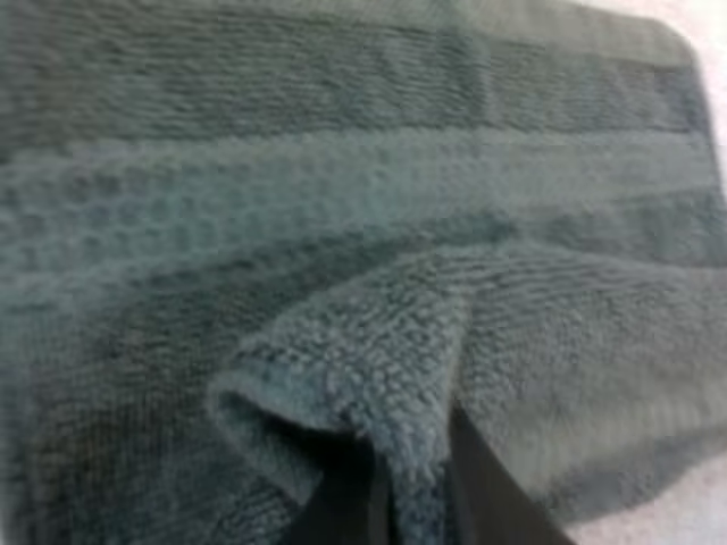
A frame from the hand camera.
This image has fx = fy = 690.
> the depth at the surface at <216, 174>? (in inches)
4.4 inches.
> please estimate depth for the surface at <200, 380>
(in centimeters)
10.6 centimeters.
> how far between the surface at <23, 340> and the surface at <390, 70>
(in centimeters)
8.5 centimeters.
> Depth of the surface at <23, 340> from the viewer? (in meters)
0.093 meters.
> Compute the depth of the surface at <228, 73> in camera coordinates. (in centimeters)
11.8 centimeters.
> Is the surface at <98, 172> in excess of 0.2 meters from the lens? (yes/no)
No.
